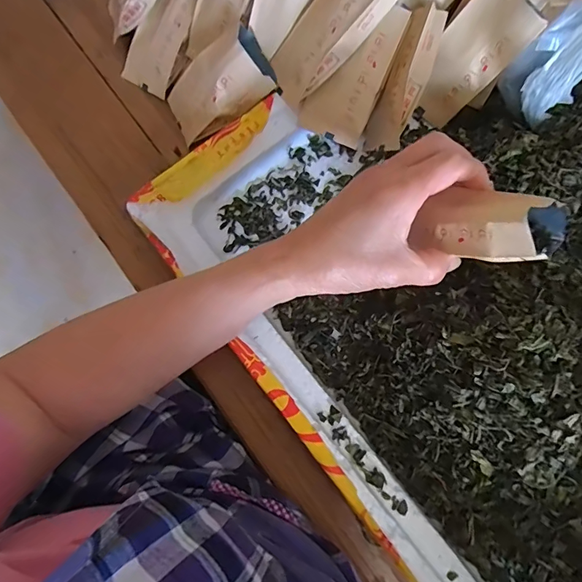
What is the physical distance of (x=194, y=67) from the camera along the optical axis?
34.8 centimetres

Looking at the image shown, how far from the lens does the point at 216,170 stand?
0.329m

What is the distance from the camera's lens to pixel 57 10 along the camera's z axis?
0.413 metres

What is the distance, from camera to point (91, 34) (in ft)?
1.352

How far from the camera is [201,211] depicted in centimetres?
34.0

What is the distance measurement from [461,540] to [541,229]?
0.726 ft

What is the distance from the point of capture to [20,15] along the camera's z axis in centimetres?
42.2

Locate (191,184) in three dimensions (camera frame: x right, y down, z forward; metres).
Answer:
(-0.076, -0.083, 0.329)

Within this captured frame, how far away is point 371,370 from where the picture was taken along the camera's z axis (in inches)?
12.28

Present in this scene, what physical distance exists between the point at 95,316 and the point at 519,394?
271mm

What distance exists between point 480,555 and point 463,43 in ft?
1.219

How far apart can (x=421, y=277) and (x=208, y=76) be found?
233 mm

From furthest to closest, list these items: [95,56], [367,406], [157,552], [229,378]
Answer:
1. [95,56]
2. [229,378]
3. [367,406]
4. [157,552]

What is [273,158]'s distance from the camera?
349mm

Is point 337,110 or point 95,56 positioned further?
point 95,56

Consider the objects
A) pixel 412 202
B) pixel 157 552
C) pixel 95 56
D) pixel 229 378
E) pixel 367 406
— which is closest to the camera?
pixel 157 552

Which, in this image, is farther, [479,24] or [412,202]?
[479,24]

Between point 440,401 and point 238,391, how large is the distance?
6.38 inches

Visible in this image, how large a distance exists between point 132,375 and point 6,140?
3.704 ft

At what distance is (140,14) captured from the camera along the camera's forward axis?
376 millimetres

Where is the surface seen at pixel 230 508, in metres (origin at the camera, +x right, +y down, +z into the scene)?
(-0.040, 0.150, 0.306)

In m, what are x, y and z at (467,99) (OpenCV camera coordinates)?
(0.143, -0.156, 0.318)

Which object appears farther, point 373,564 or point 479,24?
point 373,564
